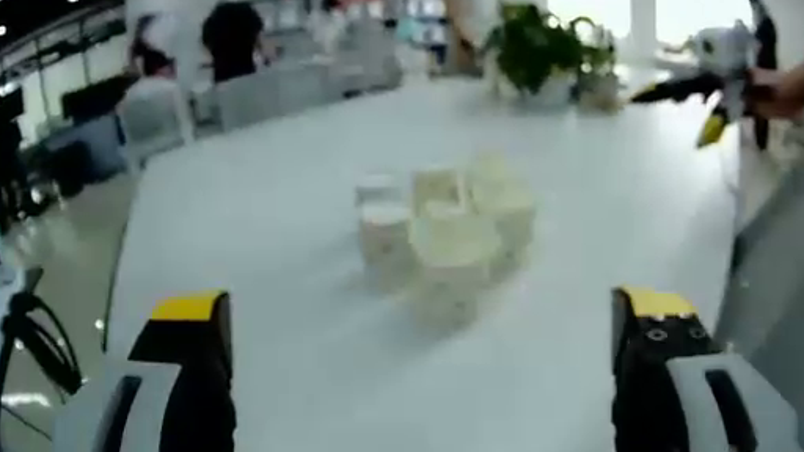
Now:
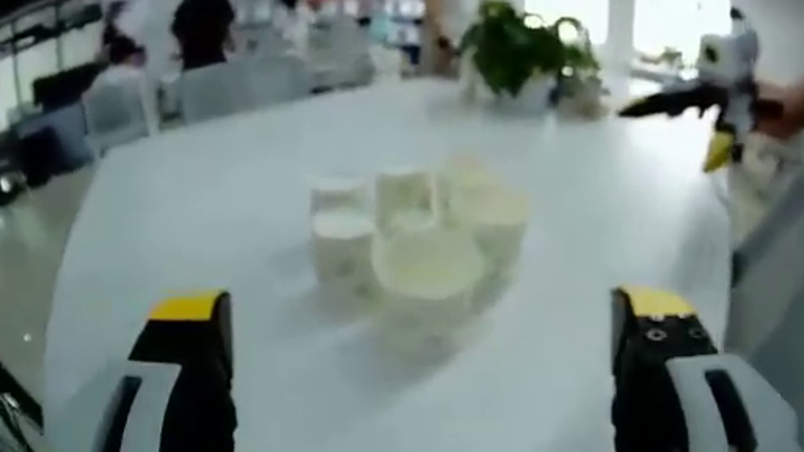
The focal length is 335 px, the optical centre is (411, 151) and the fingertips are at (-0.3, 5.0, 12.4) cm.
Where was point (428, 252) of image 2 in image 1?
[455, 233]
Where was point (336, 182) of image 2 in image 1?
[376, 180]
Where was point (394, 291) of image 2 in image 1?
[428, 265]
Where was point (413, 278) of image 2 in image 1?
[443, 254]
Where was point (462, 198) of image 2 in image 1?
[482, 190]
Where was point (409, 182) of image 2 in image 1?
[437, 180]
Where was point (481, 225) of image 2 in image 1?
[499, 210]
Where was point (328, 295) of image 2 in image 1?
[371, 274]
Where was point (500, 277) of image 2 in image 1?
[517, 255]
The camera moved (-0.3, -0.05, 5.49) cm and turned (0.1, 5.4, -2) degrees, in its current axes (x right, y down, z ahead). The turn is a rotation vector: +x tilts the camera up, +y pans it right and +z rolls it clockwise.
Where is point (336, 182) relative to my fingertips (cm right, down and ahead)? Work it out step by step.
Match in image 1: (376, 180)
Lens distortion: small
Without the rotation = (376, 180) rotated by (-0.1, -5.4, 2) degrees = (343, 179)
Shift in x = 343 - 336 = 7 px, too small to triangulate
Estimated depth ≈ 33.3 cm
Right of the camera ≈ -7.6 cm
Down from the camera ≈ 3.2 cm
Offset = (right, down, depth) - fingertips = (-7.6, 3.2, 33.3) - (-0.3, 5.0, 12.4) = (-7.3, -1.8, 20.9) cm
Between the fingers? no
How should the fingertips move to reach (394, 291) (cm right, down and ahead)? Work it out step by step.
Match in image 1: (428, 265)
Lens distortion: too large to triangulate
Estimated depth ≈ 19.7 cm
Right of the camera ≈ -1.0 cm
Down from the camera ≈ 8.7 cm
Offset = (right, down, depth) - fingertips = (-1.0, 8.7, 19.7) - (-0.3, 5.0, 12.4) = (-0.7, 3.7, 7.3) cm
Between the fingers? no
